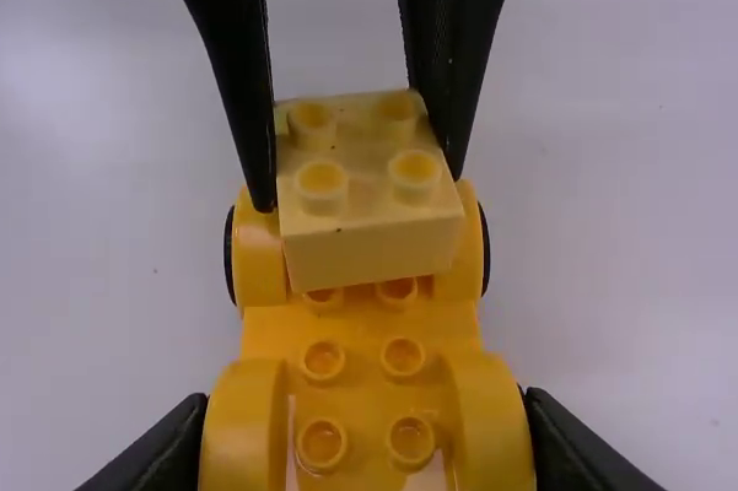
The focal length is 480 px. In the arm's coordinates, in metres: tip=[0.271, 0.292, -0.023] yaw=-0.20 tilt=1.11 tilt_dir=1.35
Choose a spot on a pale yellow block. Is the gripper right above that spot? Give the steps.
Pale yellow block: pixel (371, 212)
Going straight down, the gripper lands at: (369, 420)
Gap right in the picture ≈ 0.000 m
Gap up in the picture ≈ 0.027 m
Picture right, in the arm's axes = (cos(yaw), sin(yaw)) = (cos(-0.20), sin(-0.20)) = (0.980, -0.199)
Picture up, in the arm's axes = (-sin(yaw), cos(yaw)) = (0.199, 0.980)
Move = gap right · picture right + gap up · picture up = 0.000 · (0.980, -0.199) + 0.027 · (0.199, 0.980) = (0.005, 0.026) m
Target = tip + move = (0.271, 0.292) + (0.005, 0.026) = (0.276, 0.318) m
Distance to move = √(0.005² + 0.026²) = 0.026 m
Lined up (within 0.02 m)? 0.026 ≥ 0.02, so no
